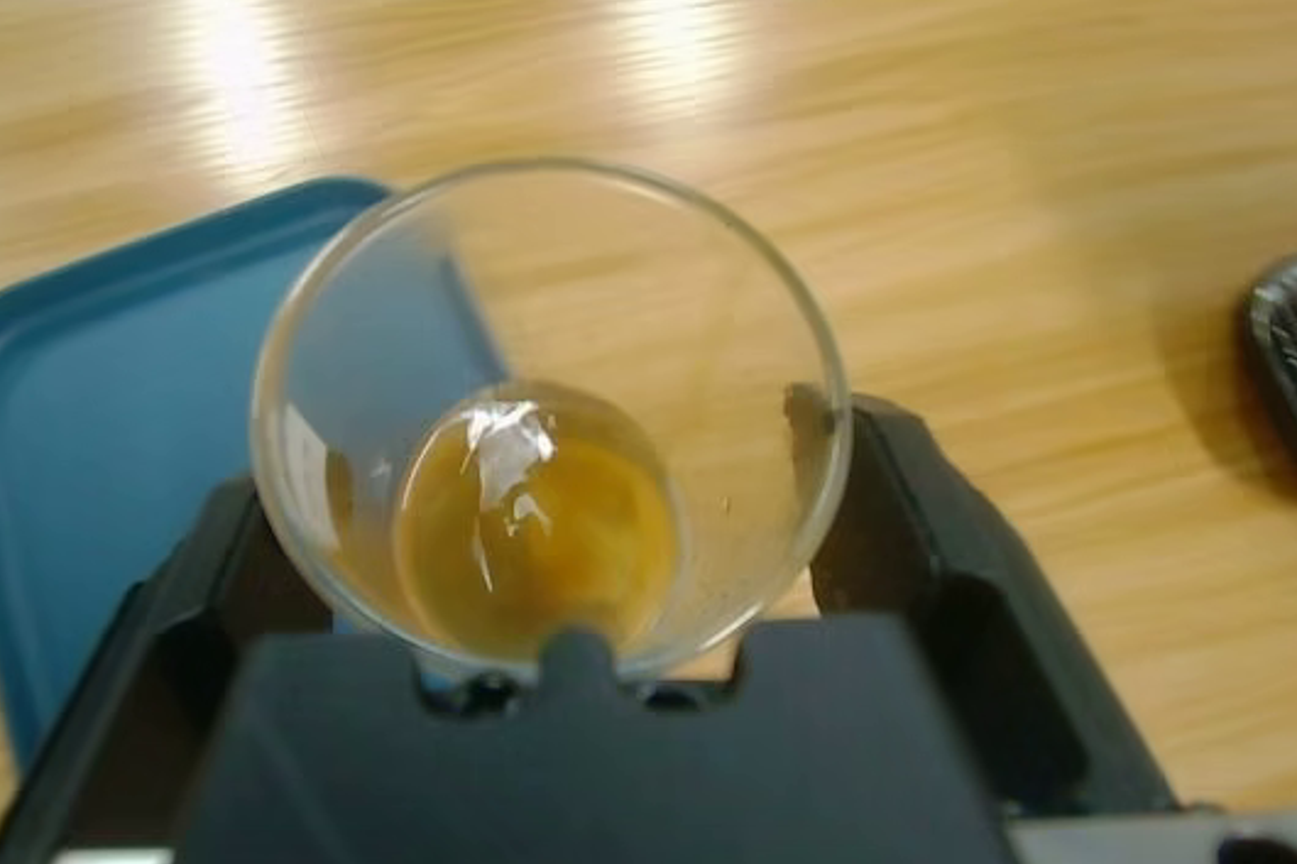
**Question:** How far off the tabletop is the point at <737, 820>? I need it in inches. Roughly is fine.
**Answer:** 7

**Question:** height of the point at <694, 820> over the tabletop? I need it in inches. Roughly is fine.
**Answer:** 7

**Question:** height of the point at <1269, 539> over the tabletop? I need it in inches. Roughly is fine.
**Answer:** 0

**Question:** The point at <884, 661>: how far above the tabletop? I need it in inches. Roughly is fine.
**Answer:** 7

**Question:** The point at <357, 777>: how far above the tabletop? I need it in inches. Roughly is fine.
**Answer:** 7

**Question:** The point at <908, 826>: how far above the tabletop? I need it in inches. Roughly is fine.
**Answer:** 7

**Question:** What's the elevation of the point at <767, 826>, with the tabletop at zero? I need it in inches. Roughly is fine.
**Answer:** 7

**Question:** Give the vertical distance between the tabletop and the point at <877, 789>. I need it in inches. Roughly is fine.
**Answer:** 7

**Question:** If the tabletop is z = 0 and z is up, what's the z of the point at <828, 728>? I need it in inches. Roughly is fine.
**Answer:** 7

